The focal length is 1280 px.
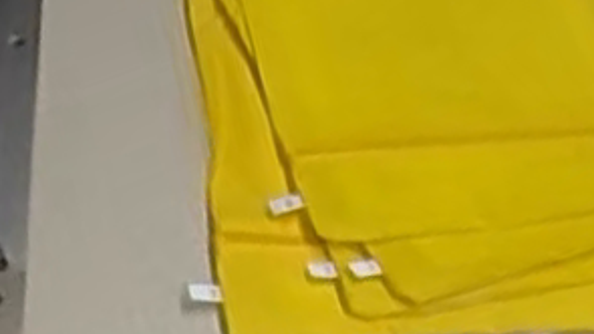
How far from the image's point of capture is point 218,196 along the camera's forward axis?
68.8 cm

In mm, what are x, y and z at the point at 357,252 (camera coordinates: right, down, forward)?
(31, 44, 668)

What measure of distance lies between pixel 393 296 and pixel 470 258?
50mm

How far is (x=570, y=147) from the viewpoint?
746 millimetres

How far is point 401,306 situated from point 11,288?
0.198 meters

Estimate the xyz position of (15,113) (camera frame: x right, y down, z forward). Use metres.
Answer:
(-0.163, -0.031, 0.727)

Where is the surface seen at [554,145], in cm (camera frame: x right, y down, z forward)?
(14.6, -1.2, 74.5)

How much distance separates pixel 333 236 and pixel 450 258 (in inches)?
2.41

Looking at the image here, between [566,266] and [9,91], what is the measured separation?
1.079 ft

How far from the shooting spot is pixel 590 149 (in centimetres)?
74.7

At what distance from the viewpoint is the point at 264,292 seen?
2.135 ft

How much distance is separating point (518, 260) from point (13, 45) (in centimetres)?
32.5

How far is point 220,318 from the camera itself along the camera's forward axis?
63.8 centimetres

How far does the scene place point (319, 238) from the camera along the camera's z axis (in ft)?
2.225

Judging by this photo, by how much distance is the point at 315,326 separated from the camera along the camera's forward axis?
2.110 ft

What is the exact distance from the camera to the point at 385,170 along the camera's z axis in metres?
0.709

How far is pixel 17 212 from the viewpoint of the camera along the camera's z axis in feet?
2.192
